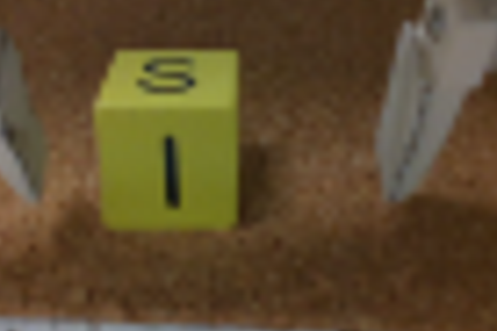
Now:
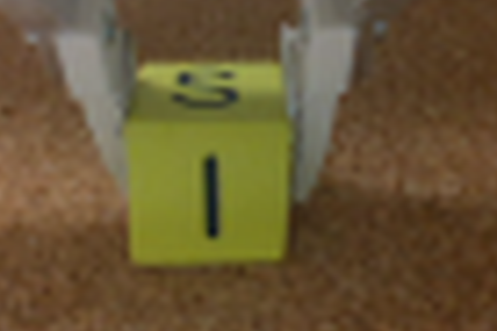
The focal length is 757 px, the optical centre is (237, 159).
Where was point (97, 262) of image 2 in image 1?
[77, 225]
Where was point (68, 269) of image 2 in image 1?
[52, 232]
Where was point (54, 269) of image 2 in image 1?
[39, 232]
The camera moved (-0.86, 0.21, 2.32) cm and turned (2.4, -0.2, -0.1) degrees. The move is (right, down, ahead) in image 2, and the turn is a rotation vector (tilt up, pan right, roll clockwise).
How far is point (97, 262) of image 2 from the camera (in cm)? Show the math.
In image 1: (77, 225)
Lens distortion: small
Without the rotation = (77, 225) rotated by (-2.4, 0.2, 0.1) degrees = (79, 257)
Parallax in x = 79 - 97 = -18 px
Pixels from centre = 79 - 237 = -158 px
Depth = (focal length * move right - pixels from centre * move ahead) / parallax = (757 * (-0.86) - (-158) * 2.32) / (-18) = (-651.02 - (-366.56)) / (-18) = -284.46 / (-18) = 15.8 cm
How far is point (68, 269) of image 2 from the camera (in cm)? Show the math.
In image 1: (52, 232)
Lens distortion: small
Without the rotation = (52, 232) rotated by (-2.4, 0.2, 0.1) degrees = (54, 264)
Parallax in x = 54 - 68 = -14 px
Pixels from centre = 54 - 237 = -183 px
Depth = (focal length * move right - pixels from centre * move ahead) / parallax = (757 * (-0.86) - (-183) * 2.32) / (-14) = (-651.02 - (-424.56)) / (-14) = -226.46 / (-14) = 16.2 cm
